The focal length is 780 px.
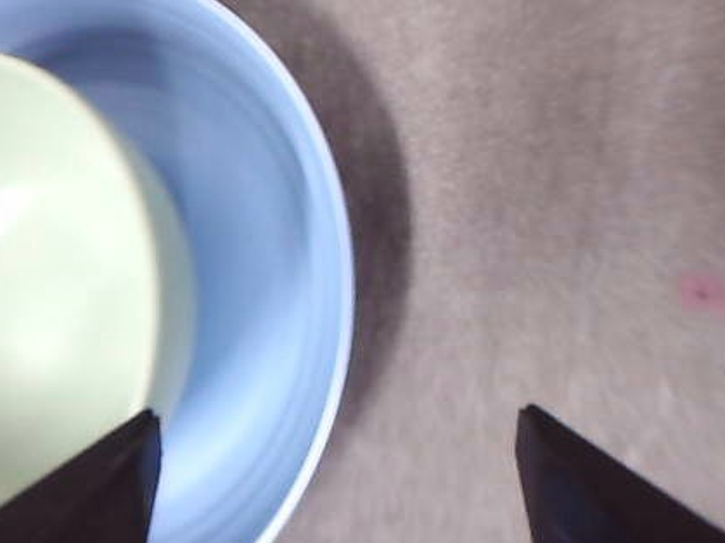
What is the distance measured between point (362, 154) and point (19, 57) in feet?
0.412

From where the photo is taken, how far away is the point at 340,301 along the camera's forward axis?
0.198 m

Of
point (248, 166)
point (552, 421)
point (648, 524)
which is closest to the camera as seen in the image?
point (648, 524)

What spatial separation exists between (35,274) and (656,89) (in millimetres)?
201

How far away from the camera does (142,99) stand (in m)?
0.248

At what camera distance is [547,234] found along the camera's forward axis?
211 mm

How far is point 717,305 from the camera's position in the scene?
7.77 inches

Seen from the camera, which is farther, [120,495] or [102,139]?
[102,139]

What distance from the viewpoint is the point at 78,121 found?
0.625ft

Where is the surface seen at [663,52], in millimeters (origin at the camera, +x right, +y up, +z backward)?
(78, 57, -205)

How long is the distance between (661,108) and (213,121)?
5.08 inches

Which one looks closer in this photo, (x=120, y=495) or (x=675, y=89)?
(x=120, y=495)

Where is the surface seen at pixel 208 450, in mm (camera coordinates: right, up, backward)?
(-46, -53, -231)

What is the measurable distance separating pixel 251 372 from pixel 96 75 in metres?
0.113

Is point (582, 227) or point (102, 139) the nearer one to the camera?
point (102, 139)

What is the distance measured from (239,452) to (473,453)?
0.219ft

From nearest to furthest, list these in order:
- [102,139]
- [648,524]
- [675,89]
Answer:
[648,524] < [102,139] < [675,89]

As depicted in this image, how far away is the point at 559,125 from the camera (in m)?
0.212

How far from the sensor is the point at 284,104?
215 millimetres

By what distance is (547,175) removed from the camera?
0.695ft

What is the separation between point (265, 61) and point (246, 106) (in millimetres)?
28

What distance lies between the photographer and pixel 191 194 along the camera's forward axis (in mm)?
242

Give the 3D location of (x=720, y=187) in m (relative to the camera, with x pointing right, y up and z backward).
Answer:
(0.090, 0.021, -0.199)
